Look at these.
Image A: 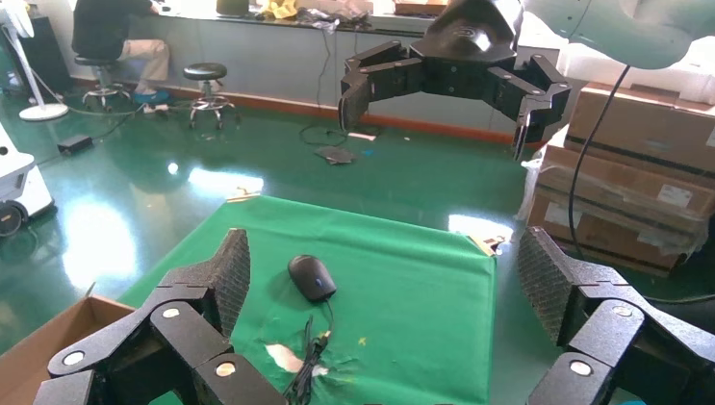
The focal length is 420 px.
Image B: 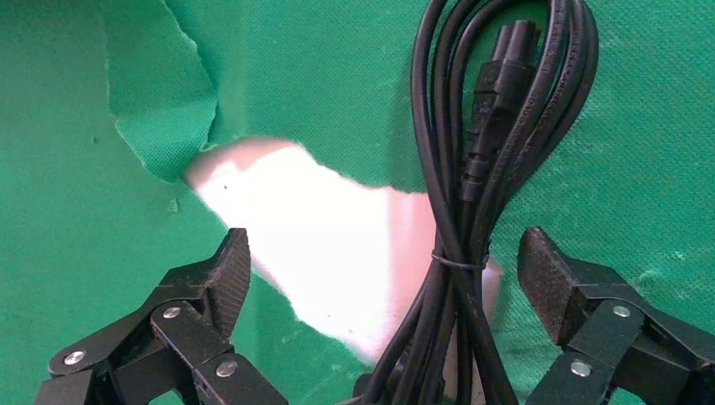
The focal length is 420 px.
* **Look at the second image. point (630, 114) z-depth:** 0.15m.
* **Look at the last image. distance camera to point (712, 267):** 0.15m.
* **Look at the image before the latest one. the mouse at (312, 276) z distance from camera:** 0.69m.
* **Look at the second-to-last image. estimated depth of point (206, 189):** 2.58m.
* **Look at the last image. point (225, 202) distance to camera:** 0.22m.
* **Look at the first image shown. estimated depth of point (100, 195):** 2.47m.
